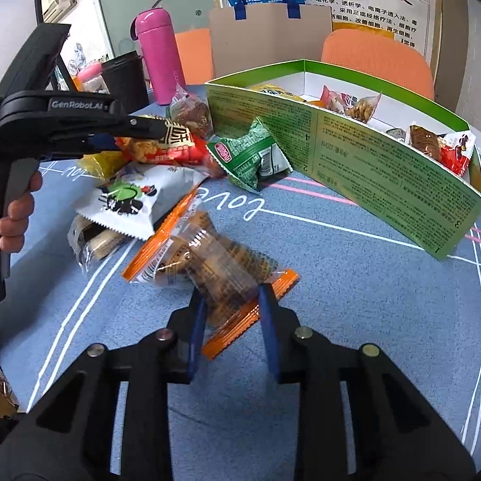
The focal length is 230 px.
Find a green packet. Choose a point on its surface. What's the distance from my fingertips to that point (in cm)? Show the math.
Where the fingertips would meet: at (233, 296), depth ≈ 12.9 cm
Green packet: at (249, 157), depth ≈ 16.5 cm
Ahead = object depth - fingertip depth = 16.5 - 12.9 = 3.6 cm
Right of the fingertips ≈ 1.2 cm
Down from the fingertips ≈ -9.3 cm
Total distance = √(ahead² + right² + down²) = √(3.6² + 1.2² + (-9.3)²) = 10.0 cm
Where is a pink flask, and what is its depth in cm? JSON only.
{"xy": [156, 49], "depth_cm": 27.4}
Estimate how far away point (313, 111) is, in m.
0.14
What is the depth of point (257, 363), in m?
0.11
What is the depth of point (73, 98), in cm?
9.0
